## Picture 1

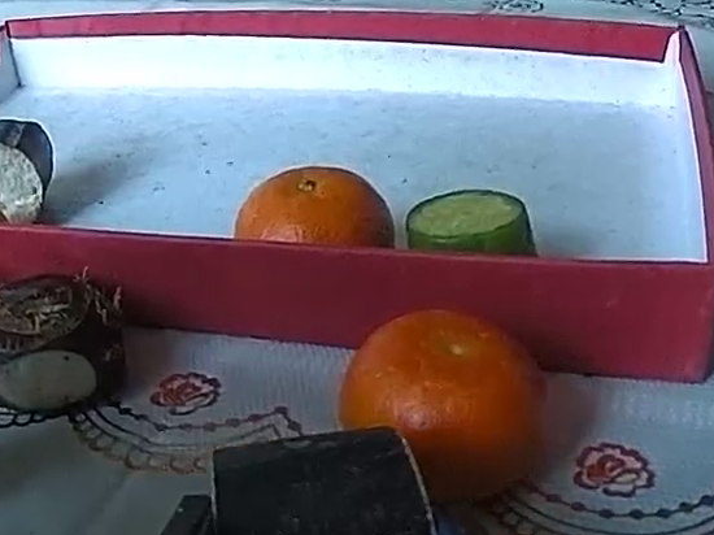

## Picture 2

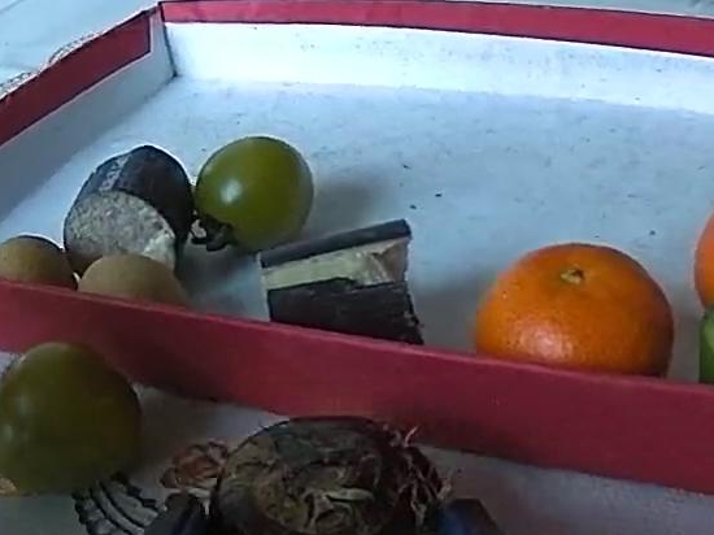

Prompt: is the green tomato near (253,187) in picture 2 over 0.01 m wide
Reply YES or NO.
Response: YES

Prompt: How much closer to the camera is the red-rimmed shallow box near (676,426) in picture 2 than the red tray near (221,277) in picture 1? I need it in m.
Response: 0.07

